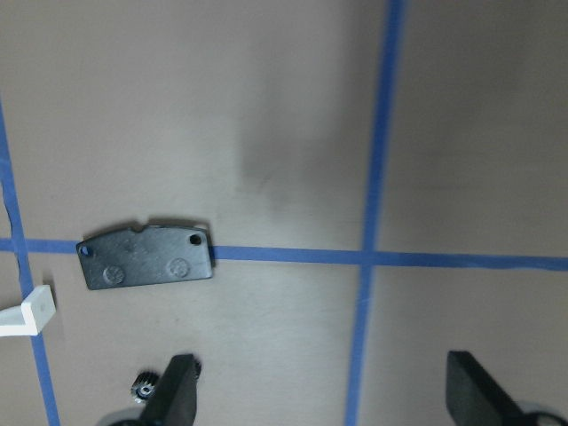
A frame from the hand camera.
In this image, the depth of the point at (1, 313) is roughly 30 cm.
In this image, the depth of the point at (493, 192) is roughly 26 cm.
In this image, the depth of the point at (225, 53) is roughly 24 cm.
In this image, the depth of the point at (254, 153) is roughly 26 cm.
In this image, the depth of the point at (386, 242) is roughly 27 cm.
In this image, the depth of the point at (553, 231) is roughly 27 cm.
